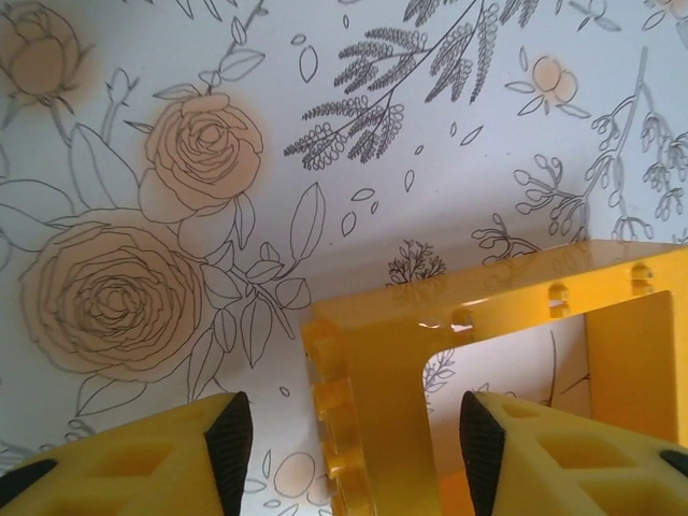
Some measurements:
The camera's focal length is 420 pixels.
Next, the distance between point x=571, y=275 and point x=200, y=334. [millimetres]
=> 90 mm
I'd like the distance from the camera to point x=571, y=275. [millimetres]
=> 96 mm
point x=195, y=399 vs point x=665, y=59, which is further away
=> point x=665, y=59
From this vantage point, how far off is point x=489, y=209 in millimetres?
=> 125 mm
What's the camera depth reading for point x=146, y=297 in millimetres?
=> 100 mm
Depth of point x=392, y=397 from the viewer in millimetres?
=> 85 mm
